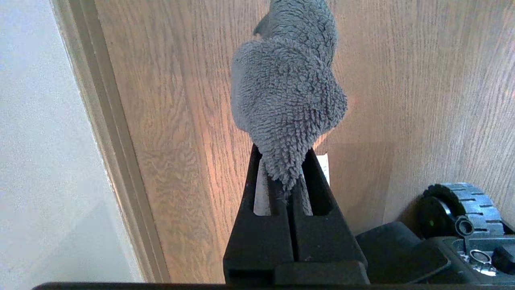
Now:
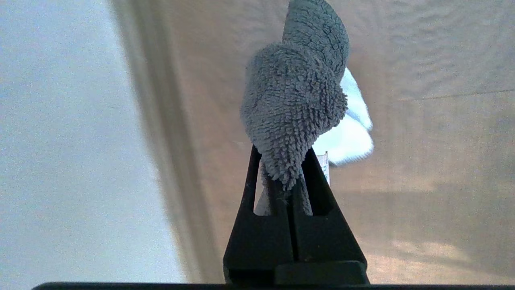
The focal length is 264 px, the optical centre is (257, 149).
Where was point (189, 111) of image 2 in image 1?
out of view
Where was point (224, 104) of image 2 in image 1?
out of view
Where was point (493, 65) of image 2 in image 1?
out of view
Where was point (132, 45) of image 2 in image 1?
out of view
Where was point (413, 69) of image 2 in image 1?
out of view
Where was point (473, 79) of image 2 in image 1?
out of view
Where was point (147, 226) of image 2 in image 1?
[43, 18]
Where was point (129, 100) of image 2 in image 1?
out of view
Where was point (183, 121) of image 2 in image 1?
out of view
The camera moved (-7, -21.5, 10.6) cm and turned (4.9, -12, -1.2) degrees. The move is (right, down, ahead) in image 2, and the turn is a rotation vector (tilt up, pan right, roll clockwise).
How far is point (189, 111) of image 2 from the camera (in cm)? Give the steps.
Match in image 1: out of view, so can't triangulate
Estimated depth ≈ 31.9 cm
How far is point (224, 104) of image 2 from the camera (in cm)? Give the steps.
Match in image 1: out of view, so can't triangulate
Estimated depth ≈ 30.7 cm
